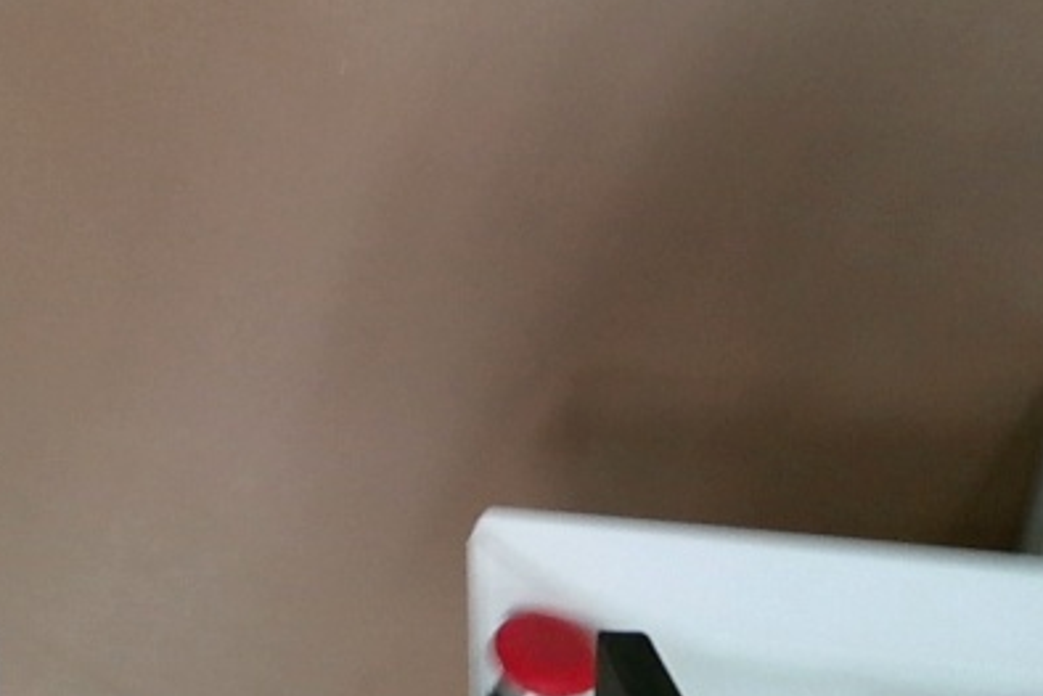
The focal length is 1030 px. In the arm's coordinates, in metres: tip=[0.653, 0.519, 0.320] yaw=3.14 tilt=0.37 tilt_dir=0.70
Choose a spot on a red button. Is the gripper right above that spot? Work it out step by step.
Red button: pixel (544, 652)
Going straight down, the gripper lands at: (545, 176)
Error right in the image ≈ 0.027 m
Error up in the image ≈ -0.101 m
Image right, in the arm's axes = (cos(yaw), sin(yaw)) = (cos(3.14), sin(3.14)) = (-1.000, 0.002)
Image up, in the arm's axes = (-sin(yaw), cos(yaw)) = (-0.002, -1.000)
Move = error right * image right + error up * image up = 0.027 * (-1.000, 0.002) + (-0.101) * (-0.002, -1.000) = (-0.027, 0.101) m
Goal = tip + move = (0.653, 0.519) + (-0.027, 0.101) = (0.626, 0.620) m
Length of the move = sqrt((-0.027)^2 + 0.101^2) = 0.105 m
Lined up (within 0.02 m)? 0.105 >= 0.02, so no
